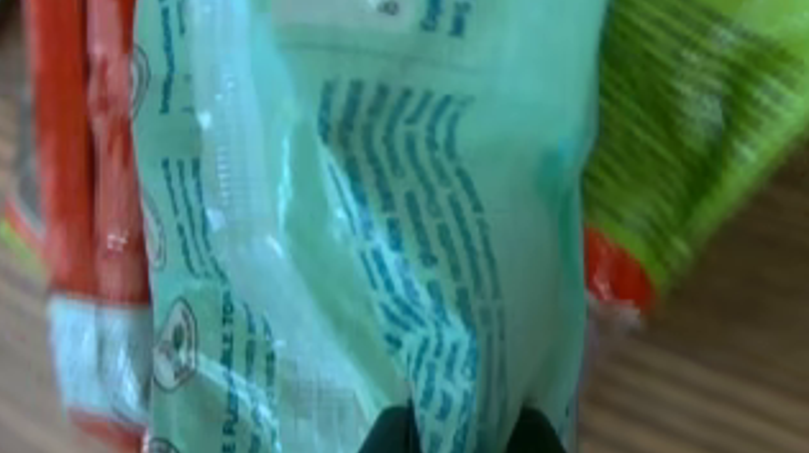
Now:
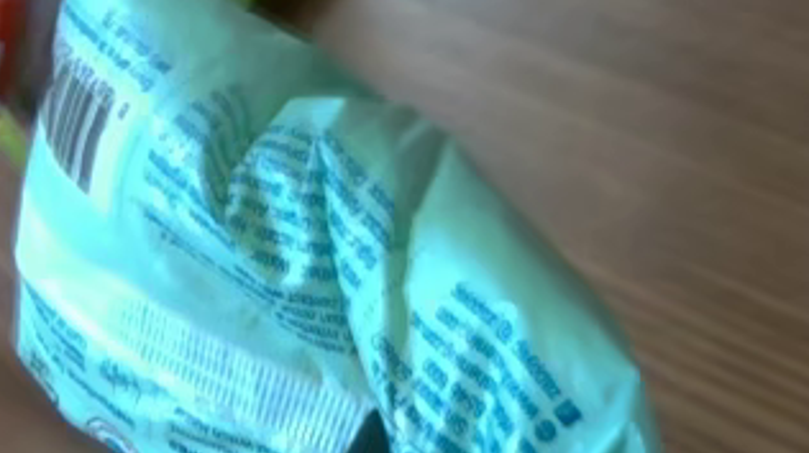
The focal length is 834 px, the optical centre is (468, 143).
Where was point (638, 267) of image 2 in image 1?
out of view
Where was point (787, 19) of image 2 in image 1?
out of view
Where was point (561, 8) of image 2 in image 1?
out of view
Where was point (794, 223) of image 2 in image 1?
out of view
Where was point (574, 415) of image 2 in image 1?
moved
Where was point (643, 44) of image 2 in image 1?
out of view
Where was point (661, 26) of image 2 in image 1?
out of view
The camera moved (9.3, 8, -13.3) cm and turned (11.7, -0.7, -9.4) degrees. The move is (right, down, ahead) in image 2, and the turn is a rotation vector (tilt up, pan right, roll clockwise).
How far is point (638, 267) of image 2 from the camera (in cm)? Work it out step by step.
In image 1: out of view, so can't triangulate
Depth by eye ≈ 20.9 cm
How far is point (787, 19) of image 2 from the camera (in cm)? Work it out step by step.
In image 1: out of view, so can't triangulate
Depth by eye ≈ 19.5 cm
